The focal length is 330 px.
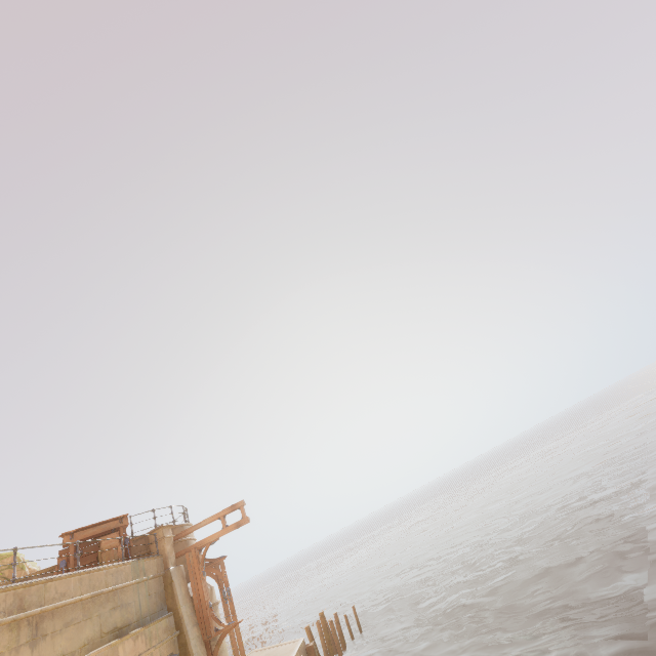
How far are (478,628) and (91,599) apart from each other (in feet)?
51.4

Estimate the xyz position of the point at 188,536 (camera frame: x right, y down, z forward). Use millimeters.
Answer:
(-6998, 10433, 16406)

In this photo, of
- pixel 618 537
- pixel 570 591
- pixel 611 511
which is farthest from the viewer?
pixel 611 511

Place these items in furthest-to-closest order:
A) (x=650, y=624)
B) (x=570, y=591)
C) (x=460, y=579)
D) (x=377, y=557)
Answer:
(x=377, y=557)
(x=460, y=579)
(x=570, y=591)
(x=650, y=624)

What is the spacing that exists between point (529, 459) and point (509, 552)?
67930 millimetres

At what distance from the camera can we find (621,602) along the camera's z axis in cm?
1145

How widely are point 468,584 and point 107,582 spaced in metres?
20.2

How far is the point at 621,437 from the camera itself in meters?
42.9

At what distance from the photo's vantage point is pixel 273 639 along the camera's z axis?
34.4 m

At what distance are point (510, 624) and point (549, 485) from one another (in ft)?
96.8

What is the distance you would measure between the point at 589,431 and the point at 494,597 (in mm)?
71336

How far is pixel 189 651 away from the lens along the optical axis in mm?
12359

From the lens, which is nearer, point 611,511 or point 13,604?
point 13,604

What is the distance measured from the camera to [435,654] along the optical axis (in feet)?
47.7

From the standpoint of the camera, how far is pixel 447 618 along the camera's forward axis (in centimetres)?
1741

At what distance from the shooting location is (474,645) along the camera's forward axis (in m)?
13.6

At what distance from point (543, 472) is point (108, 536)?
55415 mm

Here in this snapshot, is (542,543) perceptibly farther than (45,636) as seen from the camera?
Yes

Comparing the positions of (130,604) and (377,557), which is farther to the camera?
(377,557)

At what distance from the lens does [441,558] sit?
3061 cm

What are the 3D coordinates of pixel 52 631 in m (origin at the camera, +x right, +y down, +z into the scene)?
(-7.32, 8.08, 8.72)

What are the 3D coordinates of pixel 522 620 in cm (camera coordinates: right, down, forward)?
(802, 1209, 1355)

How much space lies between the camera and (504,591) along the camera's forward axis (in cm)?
1694
